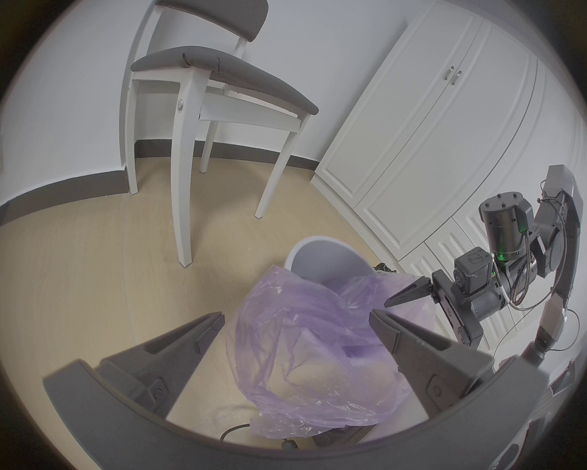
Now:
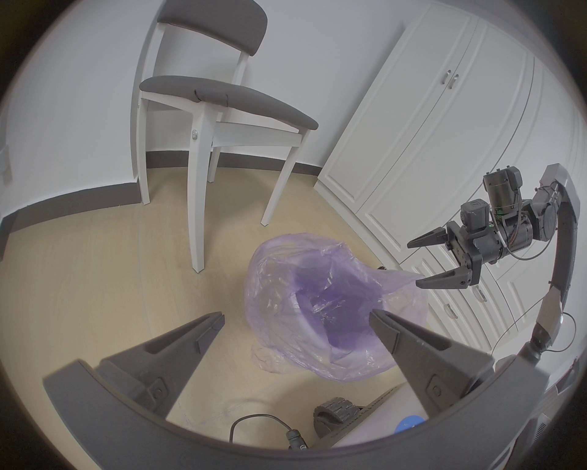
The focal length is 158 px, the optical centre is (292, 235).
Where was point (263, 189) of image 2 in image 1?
[258, 180]
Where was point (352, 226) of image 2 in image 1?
[349, 221]
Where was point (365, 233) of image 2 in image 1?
[362, 229]
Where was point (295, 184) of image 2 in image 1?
[291, 178]
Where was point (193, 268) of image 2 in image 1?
[179, 262]
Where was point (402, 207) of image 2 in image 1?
[402, 203]
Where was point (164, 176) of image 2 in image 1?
[154, 165]
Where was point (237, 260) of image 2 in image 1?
[227, 254]
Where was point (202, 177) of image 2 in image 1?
[187, 155]
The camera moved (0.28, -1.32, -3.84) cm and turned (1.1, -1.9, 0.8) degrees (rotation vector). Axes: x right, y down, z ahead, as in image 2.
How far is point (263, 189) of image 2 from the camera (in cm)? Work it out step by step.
Same point in image 1: (258, 180)
Lens distortion: small
Corrected for the turn = (258, 180) rotated by (-1.1, 1.9, -0.8) degrees = (263, 184)
Disparity in y = 184 - 189 = -5 px, too small to triangulate
Depth ≈ 87.8 cm
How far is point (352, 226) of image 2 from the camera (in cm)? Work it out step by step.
Same point in image 1: (349, 221)
Lens distortion: small
Corrected for the turn = (349, 221) rotated by (-1.1, 1.9, -0.8) degrees = (355, 223)
Disparity in x = 355 - 352 = 3 px, too small to triangulate
Depth ≈ 99.2 cm
